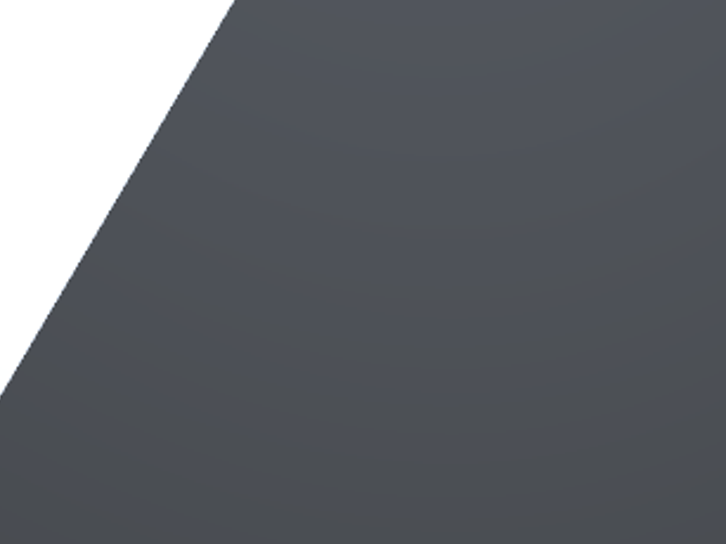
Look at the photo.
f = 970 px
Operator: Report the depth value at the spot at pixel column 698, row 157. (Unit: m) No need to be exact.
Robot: It's roughly 0.18 m from the lens.
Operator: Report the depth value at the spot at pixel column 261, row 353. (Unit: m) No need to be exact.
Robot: It's roughly 0.20 m from the lens.
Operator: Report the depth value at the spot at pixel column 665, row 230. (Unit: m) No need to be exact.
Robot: It's roughly 0.18 m from the lens.
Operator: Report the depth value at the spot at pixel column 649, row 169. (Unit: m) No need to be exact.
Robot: It's roughly 0.18 m from the lens.
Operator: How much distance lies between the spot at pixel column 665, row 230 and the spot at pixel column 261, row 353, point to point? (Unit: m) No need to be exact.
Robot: The distance is about 0.08 m.
